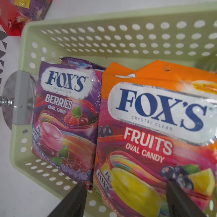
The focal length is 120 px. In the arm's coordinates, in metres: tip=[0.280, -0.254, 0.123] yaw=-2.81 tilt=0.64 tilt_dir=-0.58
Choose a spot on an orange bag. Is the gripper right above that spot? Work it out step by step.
Orange bag: at (161, 122)
Spot straight below the gripper: (128, 175)
Offset right in the picture ≈ 0.029 m
Offset up in the picture ≈ 0.046 m
Picture right, in the arm's axes = (cos(yaw), sin(yaw)) = (cos(-2.81), sin(-2.81)) = (-0.946, -0.326)
Picture up, in the arm's axes = (-sin(yaw), cos(yaw)) = (0.326, -0.946)
Move = offset right × picture right + offset up × picture up = 0.029 × (-0.946, -0.326) + 0.046 × (0.326, -0.946) = (-0.012, -0.053) m
Goal = tip + move = (0.280, -0.254) + (-0.012, -0.053) = (0.268, -0.307) m
Distance to move = √((-0.012)² + (-0.053)²) = 0.054 m
Lined up (within 0.02 m)? 0.054 ≥ 0.02, so no
